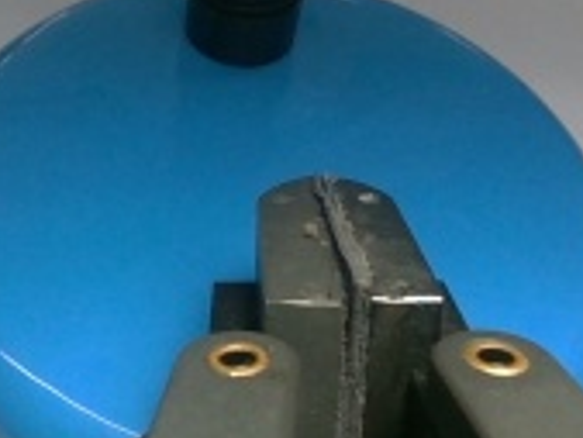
(1) Which is closer: the surface at <205, 46>, the surface at <294, 212>?
Options: the surface at <294, 212> | the surface at <205, 46>
Solution: the surface at <294, 212>
(2) Does the surface at <543, 108> appear closer to the camera than the surface at <374, 291> in this picture?
Options: No | Yes
Solution: No
(3) In this photo, does the surface at <357, 143> lie less than 0.34 m from the point the shot was taken from?
Options: Yes | No
Solution: Yes
(4) Estimate the camera's range to the surface at <181, 74>.
Options: 0.10 m | 0.16 m
Solution: 0.16 m
(5) At what distance from the camera does the surface at <253, 5> appear?
Options: 0.07 m | 0.15 m
Solution: 0.15 m
